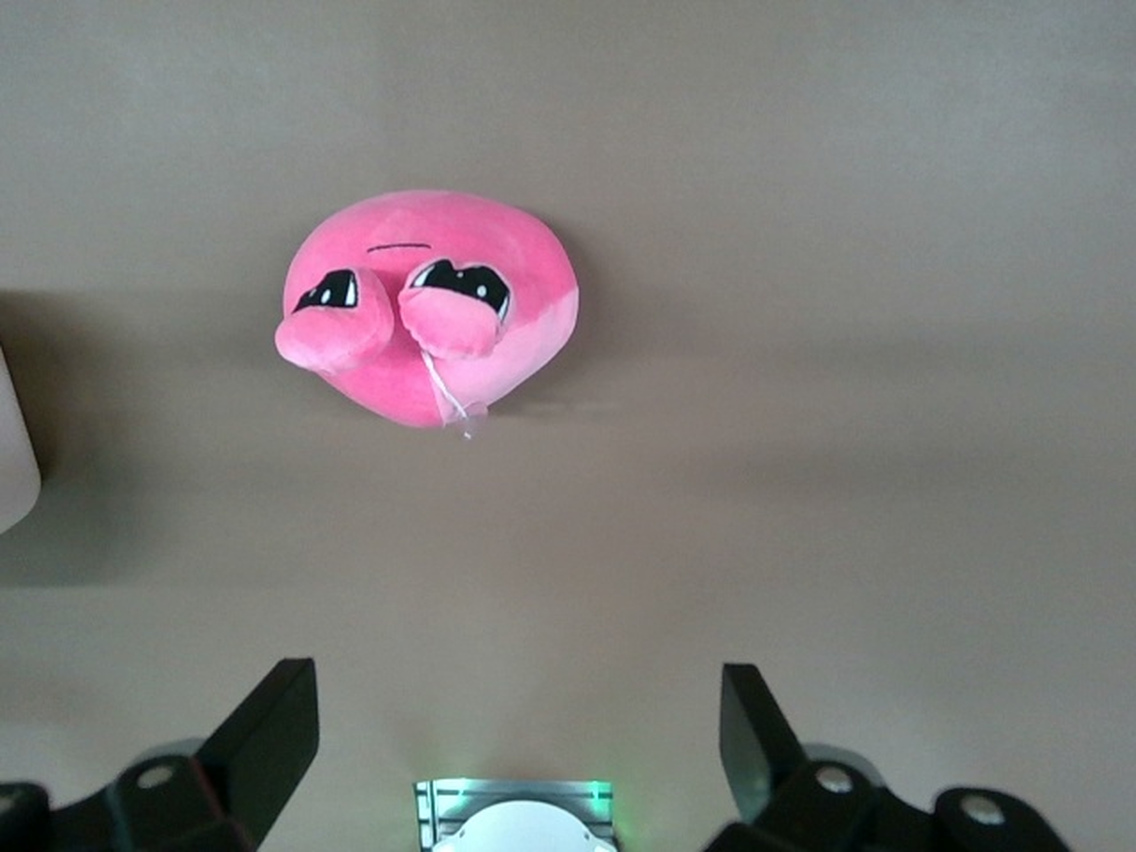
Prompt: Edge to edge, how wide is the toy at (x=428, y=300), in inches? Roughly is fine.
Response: Looks like 6 in.

